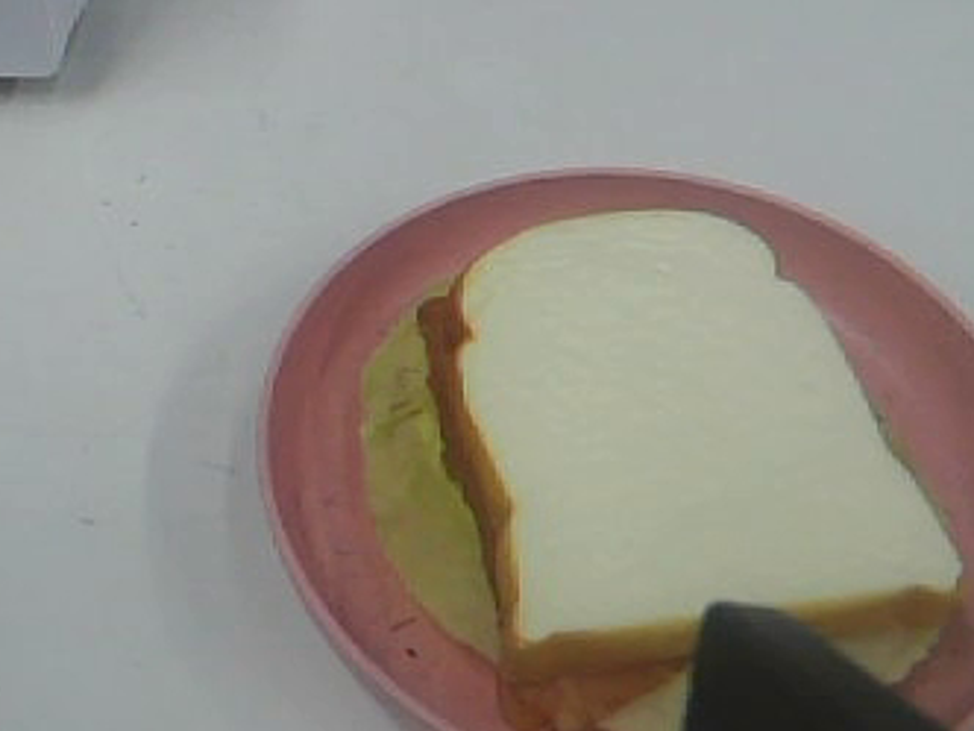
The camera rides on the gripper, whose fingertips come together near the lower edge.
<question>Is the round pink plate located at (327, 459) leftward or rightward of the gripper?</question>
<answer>Right.</answer>
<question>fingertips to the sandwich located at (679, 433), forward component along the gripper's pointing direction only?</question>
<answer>23.7 centimetres.</answer>
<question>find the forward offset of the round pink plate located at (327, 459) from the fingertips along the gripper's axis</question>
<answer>27.8 centimetres.</answer>
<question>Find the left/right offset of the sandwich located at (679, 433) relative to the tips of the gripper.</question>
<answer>Right by 10.7 centimetres.</answer>
